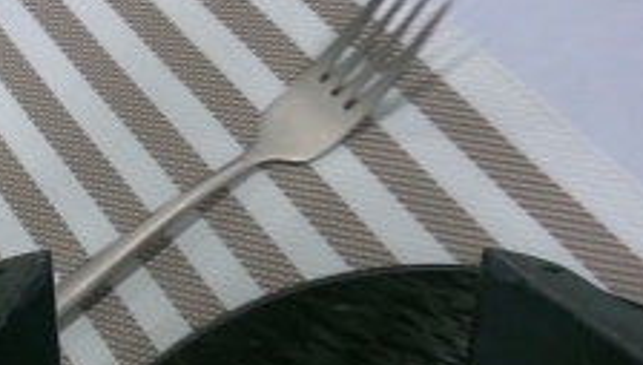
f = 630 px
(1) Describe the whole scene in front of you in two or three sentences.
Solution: A silver fork lies diagonally on a cloth or mat with brown and white stripes, its tines pointing toward the top of the view. A dark, round-edged surface fills the bottom of the view, with black gripper fingers at the lower left and right. A plain pale surface shows in the upper right corner.
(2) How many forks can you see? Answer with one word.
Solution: One
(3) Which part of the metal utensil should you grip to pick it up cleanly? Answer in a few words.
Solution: By its handle, avoiding the tines.
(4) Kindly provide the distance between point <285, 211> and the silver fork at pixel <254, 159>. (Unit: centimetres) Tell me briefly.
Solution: Going straight from point <285, 211> to the silver fork at pixel <254, 159> covers 1.9 cm.
